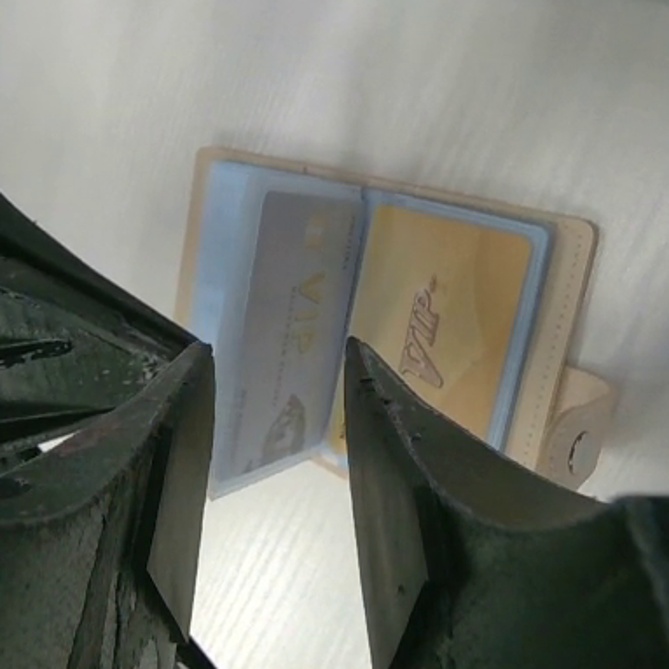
[request] Moving the center of a region of interest from the gold card at [439, 294] over to the grey credit card at [306, 250], is the horizontal move to the right or left?
[reply] left
[request] Which side of the grey credit card at [306, 250], right or left from the camera's view, can a gripper come in from sideways with no risk of bumping the gold card at [439, 294]?
[reply] left
